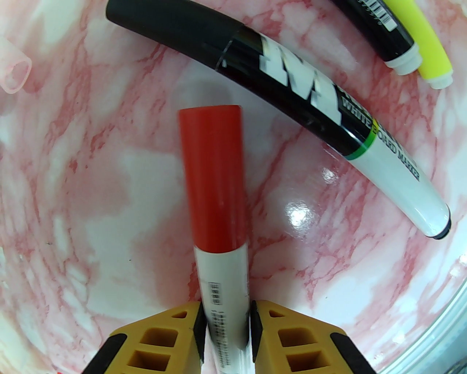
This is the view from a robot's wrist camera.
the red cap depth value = 5.5 cm
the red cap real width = 1.4 cm
